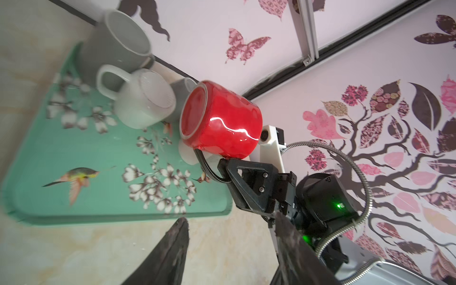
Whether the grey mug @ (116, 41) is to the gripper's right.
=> No
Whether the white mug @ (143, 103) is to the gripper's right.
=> No
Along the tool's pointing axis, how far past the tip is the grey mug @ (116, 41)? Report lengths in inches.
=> 8.4 inches forward.
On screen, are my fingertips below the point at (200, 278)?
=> No.
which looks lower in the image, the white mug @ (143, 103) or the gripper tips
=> In the image, the gripper tips appear lower than the white mug @ (143, 103).
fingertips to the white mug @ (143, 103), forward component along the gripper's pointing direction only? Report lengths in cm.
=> 21.2 centimeters along the approach axis.
